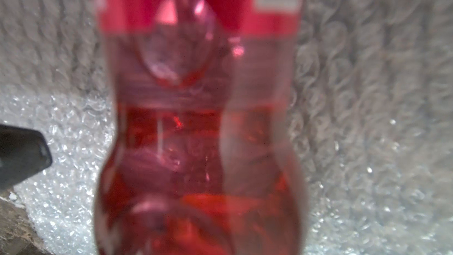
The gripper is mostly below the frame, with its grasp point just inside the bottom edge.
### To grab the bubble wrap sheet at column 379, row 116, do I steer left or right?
right

